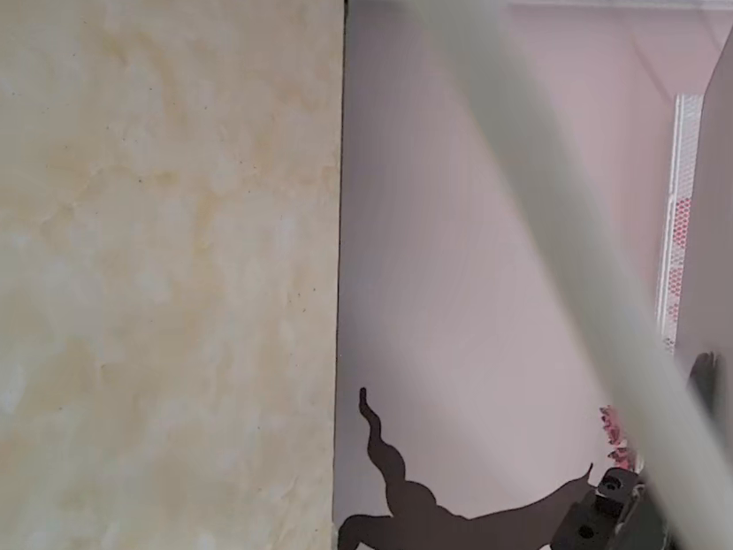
(1) Depth check: is point (29, 386) in front of point (205, 144) from the camera's point of view?
(A) Yes
(B) No
Solution: A
(2) How far does the camera sit from point (552, 34)?
(A) 105 cm
(B) 30 cm
(C) 56 cm
Solution: C
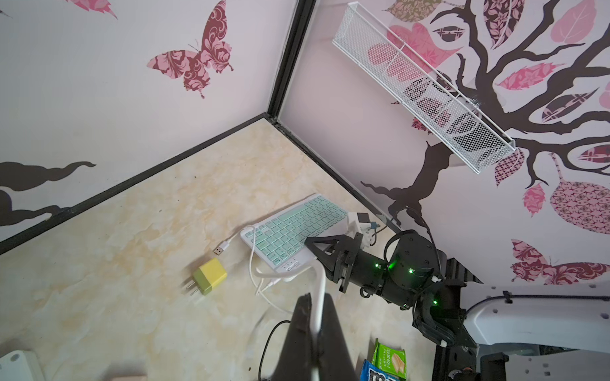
(3) How far does the camera sit from point (253, 259)?
(A) 93 cm
(B) 47 cm
Solution: B
